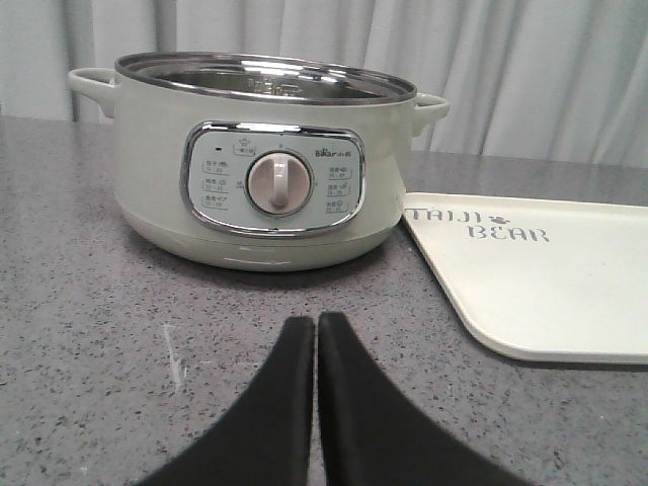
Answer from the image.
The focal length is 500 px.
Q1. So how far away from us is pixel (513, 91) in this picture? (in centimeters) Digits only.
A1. 75.5

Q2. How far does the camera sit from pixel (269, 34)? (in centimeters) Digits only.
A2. 72.4

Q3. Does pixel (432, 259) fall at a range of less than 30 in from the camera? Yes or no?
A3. Yes.

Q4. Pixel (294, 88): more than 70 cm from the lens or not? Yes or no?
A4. No.

